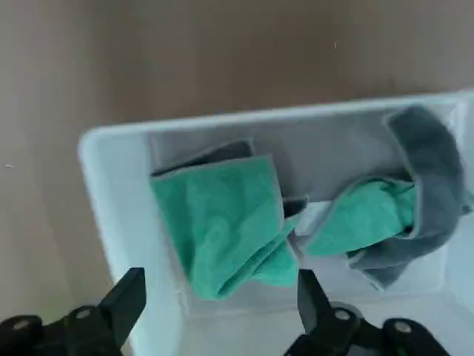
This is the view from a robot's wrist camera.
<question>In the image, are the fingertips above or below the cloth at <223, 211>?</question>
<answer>below</answer>
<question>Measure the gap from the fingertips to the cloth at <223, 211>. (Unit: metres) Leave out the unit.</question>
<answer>0.097</answer>
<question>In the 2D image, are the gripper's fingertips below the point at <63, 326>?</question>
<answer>no</answer>
